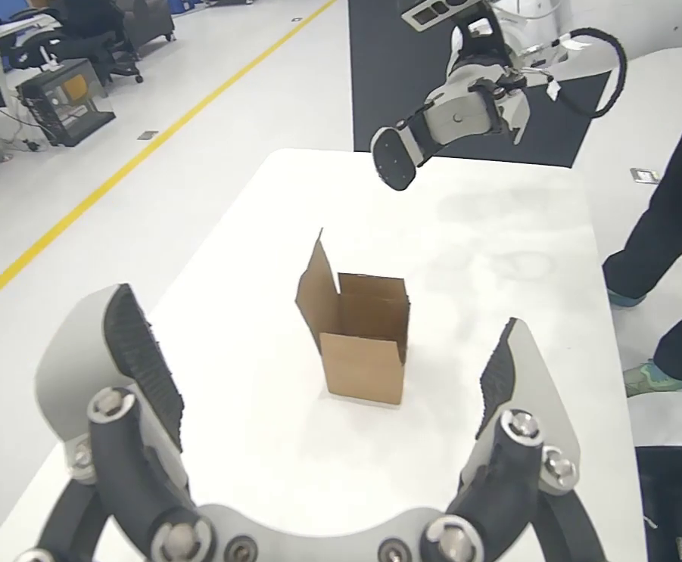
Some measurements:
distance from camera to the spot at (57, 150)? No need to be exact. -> I'd say 243 centimeters.
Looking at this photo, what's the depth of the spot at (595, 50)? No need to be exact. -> Its depth is about 38 centimeters.
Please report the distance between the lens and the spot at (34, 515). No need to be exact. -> 33 centimeters, roughly.
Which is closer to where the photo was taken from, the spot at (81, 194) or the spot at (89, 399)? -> Should be the spot at (89, 399).
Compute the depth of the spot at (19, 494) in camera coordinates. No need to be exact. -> Maybe 94 centimeters.
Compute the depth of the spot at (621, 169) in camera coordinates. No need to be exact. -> 184 centimeters from the camera.
